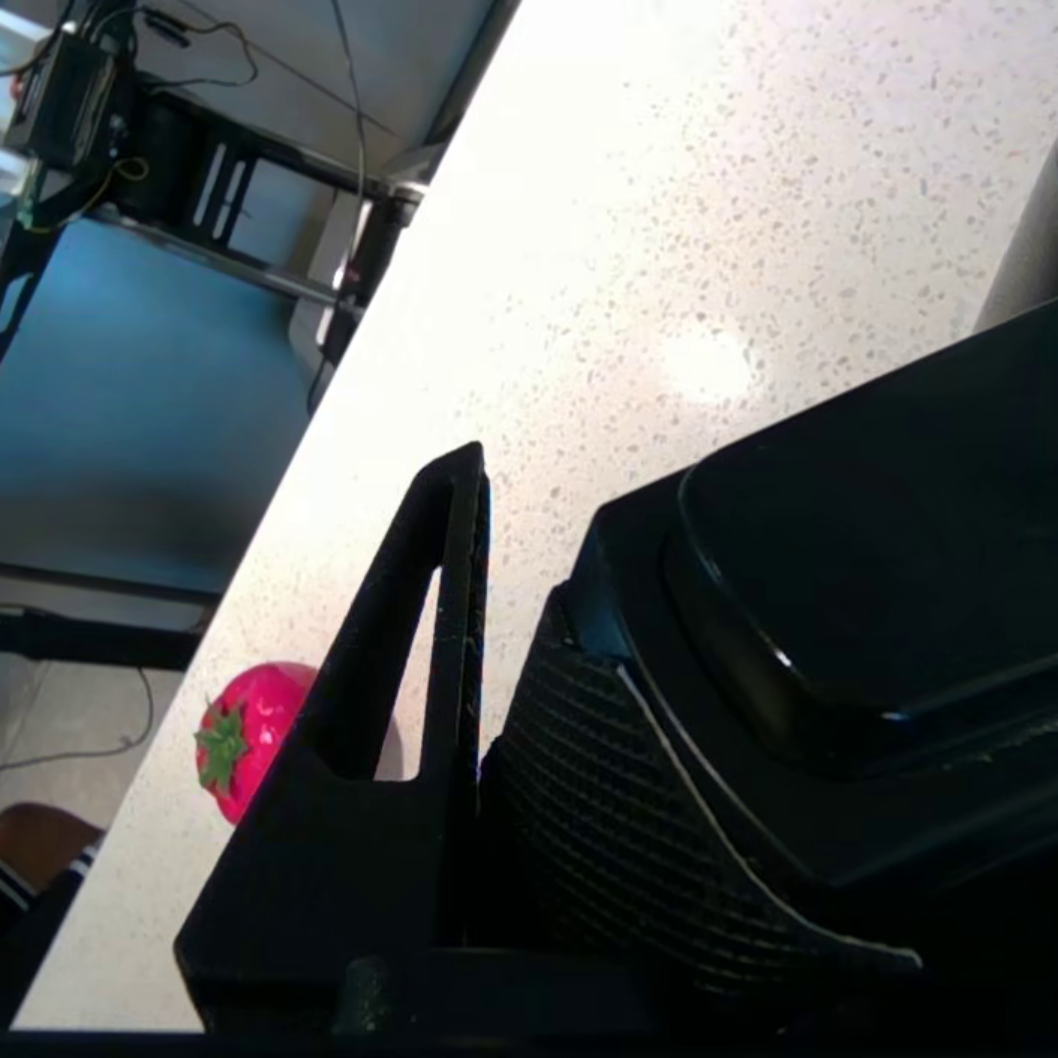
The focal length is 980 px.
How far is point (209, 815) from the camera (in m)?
0.540
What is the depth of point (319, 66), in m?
1.554
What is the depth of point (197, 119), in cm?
113.1
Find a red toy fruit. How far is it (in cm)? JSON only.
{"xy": [257, 708], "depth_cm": 42.6}
